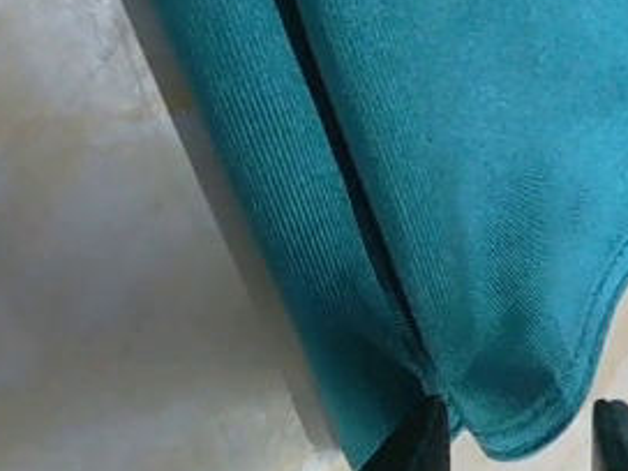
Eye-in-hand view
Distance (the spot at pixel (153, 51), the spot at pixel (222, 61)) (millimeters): 7
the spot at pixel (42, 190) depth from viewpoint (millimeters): 116
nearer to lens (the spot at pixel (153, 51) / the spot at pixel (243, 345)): spot at pixel (153, 51)
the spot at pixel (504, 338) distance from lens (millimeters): 157
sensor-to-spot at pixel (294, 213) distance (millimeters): 129
